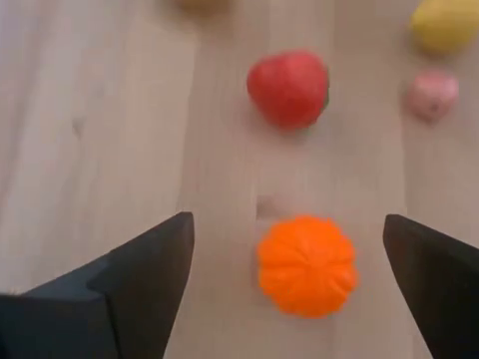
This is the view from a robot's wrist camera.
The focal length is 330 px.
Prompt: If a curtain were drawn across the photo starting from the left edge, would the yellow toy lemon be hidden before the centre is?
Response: no

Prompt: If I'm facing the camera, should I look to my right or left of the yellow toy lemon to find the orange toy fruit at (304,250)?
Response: right

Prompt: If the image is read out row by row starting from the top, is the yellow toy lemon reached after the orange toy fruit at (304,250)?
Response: no

